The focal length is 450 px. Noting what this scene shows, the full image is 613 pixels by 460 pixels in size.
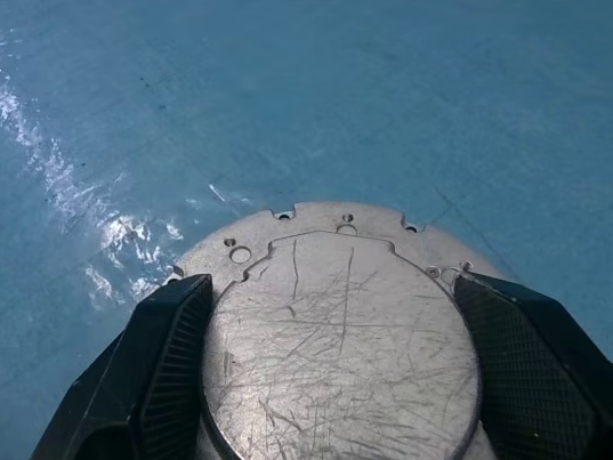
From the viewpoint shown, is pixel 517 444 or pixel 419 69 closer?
pixel 517 444

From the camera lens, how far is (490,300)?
3.44 inches

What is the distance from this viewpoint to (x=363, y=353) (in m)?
0.087

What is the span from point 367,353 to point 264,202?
99 mm

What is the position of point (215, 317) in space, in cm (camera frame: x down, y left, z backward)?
(1.9, 1.9, -9.5)

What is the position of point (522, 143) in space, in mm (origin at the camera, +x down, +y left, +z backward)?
(-35, -86, -185)

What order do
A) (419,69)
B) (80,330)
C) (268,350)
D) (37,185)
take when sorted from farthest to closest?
1. (419,69)
2. (37,185)
3. (80,330)
4. (268,350)

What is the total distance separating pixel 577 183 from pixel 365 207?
0.320 ft

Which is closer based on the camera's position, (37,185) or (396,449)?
(396,449)

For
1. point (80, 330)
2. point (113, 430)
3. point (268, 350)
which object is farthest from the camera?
point (80, 330)

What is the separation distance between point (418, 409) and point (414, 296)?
2.5 centimetres

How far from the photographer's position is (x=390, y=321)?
0.092m

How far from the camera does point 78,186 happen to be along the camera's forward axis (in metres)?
0.183

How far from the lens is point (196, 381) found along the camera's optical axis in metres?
0.084

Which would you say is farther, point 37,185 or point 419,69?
point 419,69

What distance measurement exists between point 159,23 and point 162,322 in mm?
229

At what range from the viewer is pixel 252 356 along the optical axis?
0.087 m

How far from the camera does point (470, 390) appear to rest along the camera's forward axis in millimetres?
83

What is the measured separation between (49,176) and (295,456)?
167 millimetres

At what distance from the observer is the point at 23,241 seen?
16.6cm

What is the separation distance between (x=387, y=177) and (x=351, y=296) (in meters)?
0.093

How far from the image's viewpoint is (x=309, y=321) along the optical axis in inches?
3.62

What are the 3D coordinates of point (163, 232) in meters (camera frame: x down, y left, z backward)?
(0.001, 0.054, -0.167)
